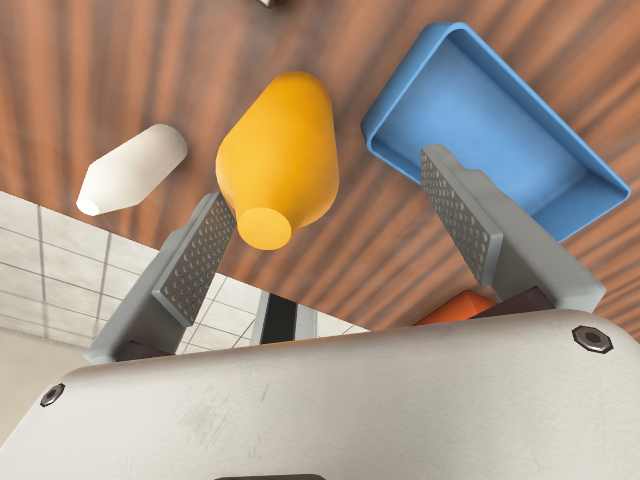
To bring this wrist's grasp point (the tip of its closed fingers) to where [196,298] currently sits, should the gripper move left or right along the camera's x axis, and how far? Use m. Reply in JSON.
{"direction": "left", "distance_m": 0.050}

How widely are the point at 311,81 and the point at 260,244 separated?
14.9 centimetres

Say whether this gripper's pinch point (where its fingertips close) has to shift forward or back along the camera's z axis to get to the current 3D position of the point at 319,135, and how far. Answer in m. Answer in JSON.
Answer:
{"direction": "back", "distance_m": 0.026}

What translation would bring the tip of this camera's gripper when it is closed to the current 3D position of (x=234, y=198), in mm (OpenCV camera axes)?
(-35, 10, -33)

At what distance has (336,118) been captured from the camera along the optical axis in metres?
0.236

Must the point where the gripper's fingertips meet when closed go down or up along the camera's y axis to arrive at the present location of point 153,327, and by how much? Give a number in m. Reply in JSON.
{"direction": "down", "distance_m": 0.057}

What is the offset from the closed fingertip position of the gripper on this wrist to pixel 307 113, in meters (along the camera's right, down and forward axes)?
(-0.006, -0.034, -0.015)

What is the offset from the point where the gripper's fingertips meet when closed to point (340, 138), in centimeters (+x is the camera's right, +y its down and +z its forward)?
(1.9, -6.6, 10.3)

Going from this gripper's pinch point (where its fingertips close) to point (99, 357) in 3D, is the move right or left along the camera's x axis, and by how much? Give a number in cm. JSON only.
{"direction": "left", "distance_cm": 6.1}

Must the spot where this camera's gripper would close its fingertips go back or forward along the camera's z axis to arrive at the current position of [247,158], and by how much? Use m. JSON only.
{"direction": "back", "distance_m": 0.035}

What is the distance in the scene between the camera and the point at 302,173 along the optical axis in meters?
0.110

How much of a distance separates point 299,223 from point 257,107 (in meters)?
0.066

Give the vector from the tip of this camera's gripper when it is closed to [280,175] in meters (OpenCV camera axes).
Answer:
(-0.015, 0.002, -0.040)

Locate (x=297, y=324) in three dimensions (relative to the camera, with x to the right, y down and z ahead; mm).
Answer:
(-69, 259, 821)

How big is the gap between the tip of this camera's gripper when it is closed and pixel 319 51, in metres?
0.132

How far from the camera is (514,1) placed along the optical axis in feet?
0.611

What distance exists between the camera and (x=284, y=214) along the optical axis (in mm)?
97

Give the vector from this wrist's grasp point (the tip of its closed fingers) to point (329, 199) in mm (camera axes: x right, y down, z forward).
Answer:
(5, 7, -12)

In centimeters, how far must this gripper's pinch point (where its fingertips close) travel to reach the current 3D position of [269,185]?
4.8

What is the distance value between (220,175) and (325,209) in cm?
5.2
